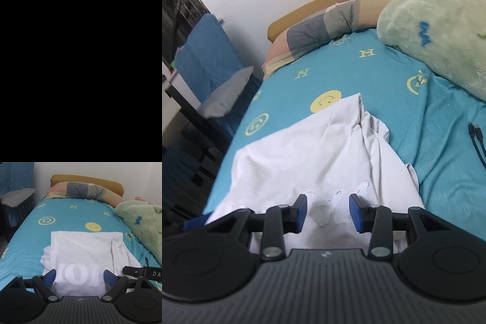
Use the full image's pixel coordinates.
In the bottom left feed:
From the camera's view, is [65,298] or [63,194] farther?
[63,194]

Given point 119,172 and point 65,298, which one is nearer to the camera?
point 65,298

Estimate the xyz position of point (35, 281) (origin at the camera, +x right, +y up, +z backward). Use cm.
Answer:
(-4.5, -3.8, -7.9)

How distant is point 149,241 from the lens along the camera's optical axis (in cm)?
34.8

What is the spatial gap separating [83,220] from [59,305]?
1.298 ft

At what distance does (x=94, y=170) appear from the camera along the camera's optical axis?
0.823 metres

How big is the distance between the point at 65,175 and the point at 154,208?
89.3 cm

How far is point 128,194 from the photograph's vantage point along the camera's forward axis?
1.001m

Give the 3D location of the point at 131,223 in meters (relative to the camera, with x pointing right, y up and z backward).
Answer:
(0.262, 0.103, -0.430)

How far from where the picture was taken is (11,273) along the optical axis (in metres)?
0.188

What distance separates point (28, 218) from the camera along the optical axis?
0.403 meters

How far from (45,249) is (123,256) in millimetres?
207

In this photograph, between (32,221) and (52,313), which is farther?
(32,221)

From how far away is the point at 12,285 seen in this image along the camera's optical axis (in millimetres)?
66

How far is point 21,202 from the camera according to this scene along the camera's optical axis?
1.999 ft

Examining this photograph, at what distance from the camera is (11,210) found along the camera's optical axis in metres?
0.581

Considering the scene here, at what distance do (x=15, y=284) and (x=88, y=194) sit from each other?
71.8 cm

